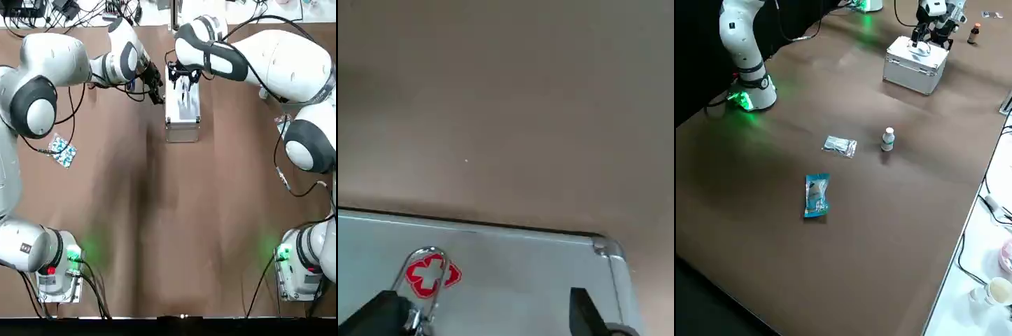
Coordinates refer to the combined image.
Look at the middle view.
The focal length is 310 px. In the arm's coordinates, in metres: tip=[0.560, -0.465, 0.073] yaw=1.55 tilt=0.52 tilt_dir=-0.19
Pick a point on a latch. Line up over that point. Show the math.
Latch: at (417, 323)
Going straight down, the gripper lands at: (500, 205)
Gap right in the picture ≈ -0.029 m
Gap up in the picture ≈ -0.001 m
Picture right, in the arm's axes = (cos(yaw), sin(yaw)) = (cos(1.55), sin(1.55)) = (0.021, 1.000)
Picture up, in the arm's axes = (-sin(yaw), cos(yaw)) = (-1.000, 0.021)
Move = gap right · picture right + gap up · picture up = -0.029 · (0.021, 1.000) + (-0.001) · (-1.000, 0.021) = (0.000, -0.029) m
Goal = tip + move = (0.560, -0.465) + (0.000, -0.029) = (0.560, -0.494) m
Distance to move = √(0.000² + (-0.029)²) = 0.029 m
Lined up already (within 0.02 m)? 0.029 ≥ 0.02, so no
